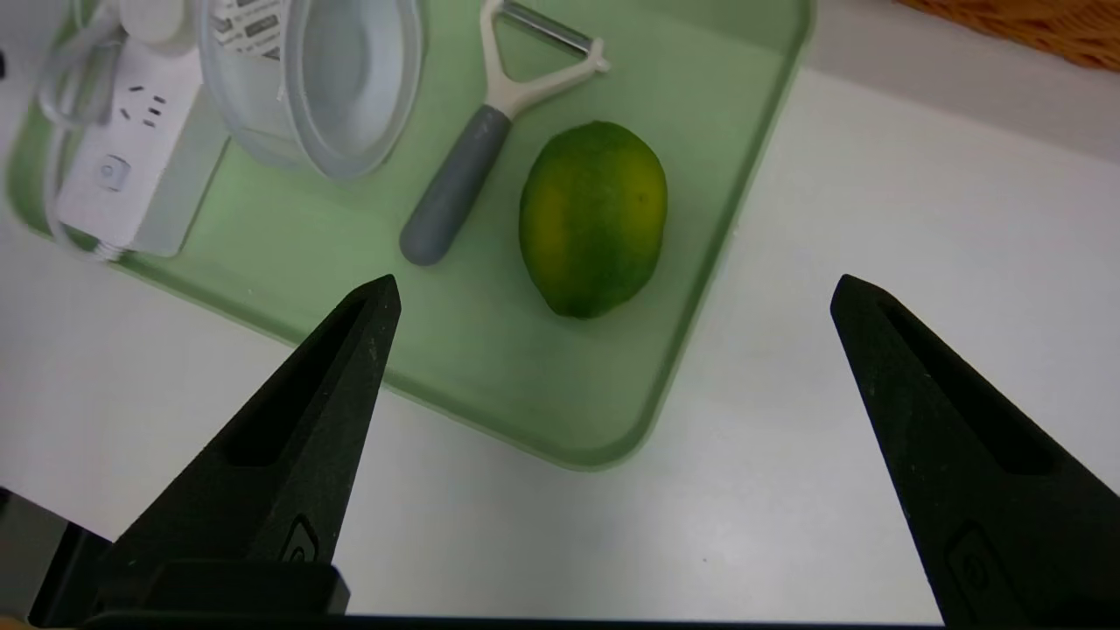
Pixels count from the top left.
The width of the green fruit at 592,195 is 6.0 cm.
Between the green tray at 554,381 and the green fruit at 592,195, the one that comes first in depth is the green fruit.
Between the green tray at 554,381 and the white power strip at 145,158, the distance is 23.3 cm.
